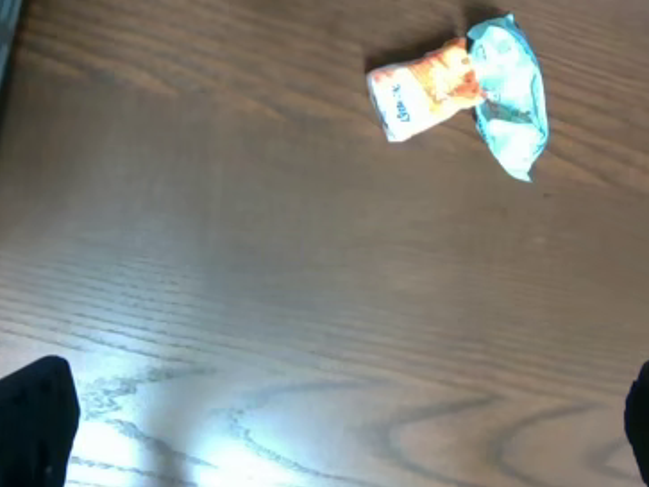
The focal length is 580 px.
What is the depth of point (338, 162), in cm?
42.4
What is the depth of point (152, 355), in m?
0.399
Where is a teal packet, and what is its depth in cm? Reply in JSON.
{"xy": [512, 111], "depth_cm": 41.2}
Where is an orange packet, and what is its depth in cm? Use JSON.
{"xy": [424, 88], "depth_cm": 39.9}
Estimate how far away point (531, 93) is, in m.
0.406
